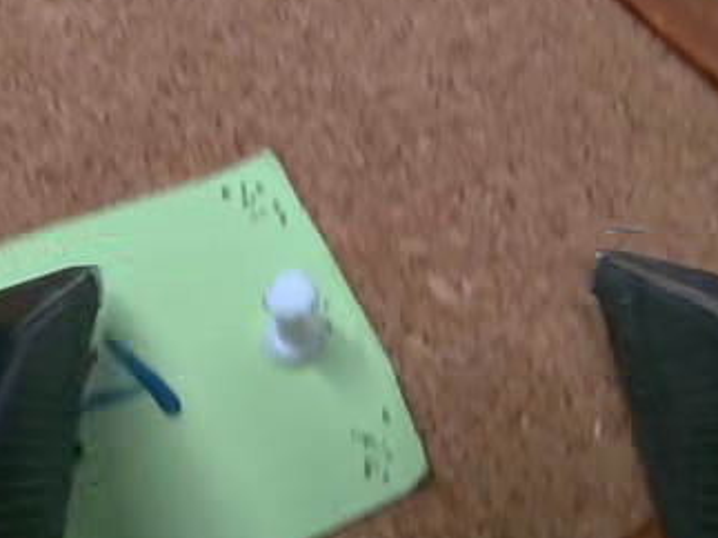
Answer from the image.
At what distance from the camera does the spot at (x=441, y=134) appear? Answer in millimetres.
133 millimetres
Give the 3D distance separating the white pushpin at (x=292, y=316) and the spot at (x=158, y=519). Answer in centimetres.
2.7 centimetres
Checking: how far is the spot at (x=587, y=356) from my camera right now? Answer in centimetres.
11.7 centimetres
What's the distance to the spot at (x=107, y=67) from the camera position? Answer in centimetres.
13.1 centimetres
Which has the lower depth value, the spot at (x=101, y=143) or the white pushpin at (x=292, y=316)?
the white pushpin at (x=292, y=316)
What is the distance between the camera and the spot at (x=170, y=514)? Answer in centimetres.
9.9 centimetres
